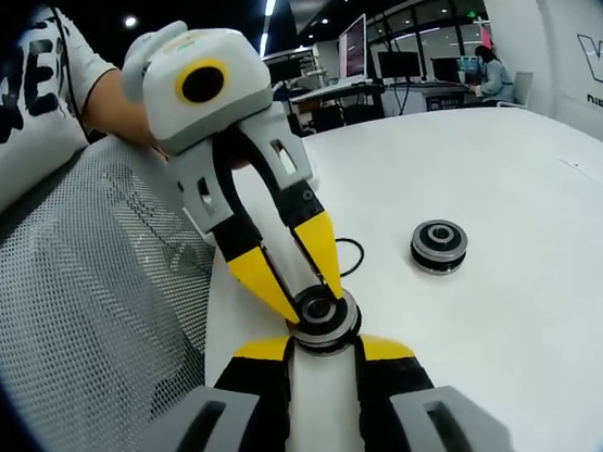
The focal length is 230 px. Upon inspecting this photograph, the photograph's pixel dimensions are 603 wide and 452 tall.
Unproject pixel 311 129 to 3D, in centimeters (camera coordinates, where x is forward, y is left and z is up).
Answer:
(309.0, -12.5, 137.6)

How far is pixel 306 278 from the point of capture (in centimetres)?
17.0

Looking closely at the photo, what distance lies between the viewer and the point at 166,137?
0.10 metres

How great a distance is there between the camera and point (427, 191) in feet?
0.73

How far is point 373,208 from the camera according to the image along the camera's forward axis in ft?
0.73

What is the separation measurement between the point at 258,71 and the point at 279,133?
0.134 feet

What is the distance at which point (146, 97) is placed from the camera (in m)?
0.08

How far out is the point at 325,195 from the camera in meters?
0.27

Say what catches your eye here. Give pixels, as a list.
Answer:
- dark band [438, 265]

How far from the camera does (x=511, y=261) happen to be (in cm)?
11.6

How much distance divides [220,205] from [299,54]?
187.28 inches

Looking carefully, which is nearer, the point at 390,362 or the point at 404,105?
the point at 390,362

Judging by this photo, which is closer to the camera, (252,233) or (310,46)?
(252,233)

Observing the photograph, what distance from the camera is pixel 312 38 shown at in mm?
3320

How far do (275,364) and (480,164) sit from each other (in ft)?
1.11

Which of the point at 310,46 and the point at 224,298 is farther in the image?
the point at 310,46

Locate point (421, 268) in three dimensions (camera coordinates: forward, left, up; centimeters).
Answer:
(14.5, -8.4, -3.0)

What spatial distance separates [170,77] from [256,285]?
0.373 ft
